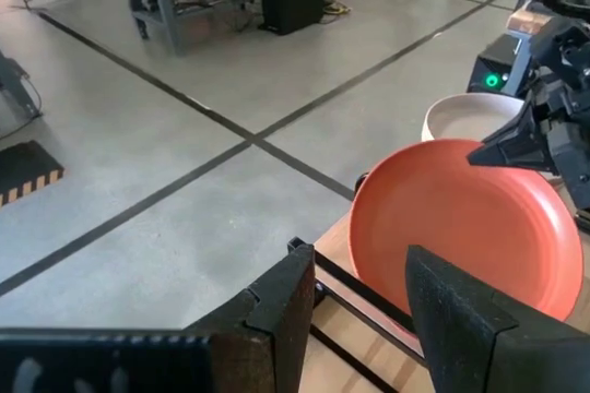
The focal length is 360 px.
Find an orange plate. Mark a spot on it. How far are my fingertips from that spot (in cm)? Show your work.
Where the fingertips would meet: at (365, 261), depth ≈ 11.0 cm
Orange plate: at (486, 216), depth ≈ 35.5 cm
Forward = object depth − fingertip depth = 35.5 − 11.0 = 24.5 cm
Right of the fingertips ≈ 14.6 cm
Down from the fingertips ≈ -0.2 cm
Distance = √(forward² + right² + down²) = √(24.5² + 14.6² + (-0.2)²) = 28.5 cm
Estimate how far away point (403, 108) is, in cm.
262.2
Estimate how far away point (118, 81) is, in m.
2.81
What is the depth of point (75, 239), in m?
1.65
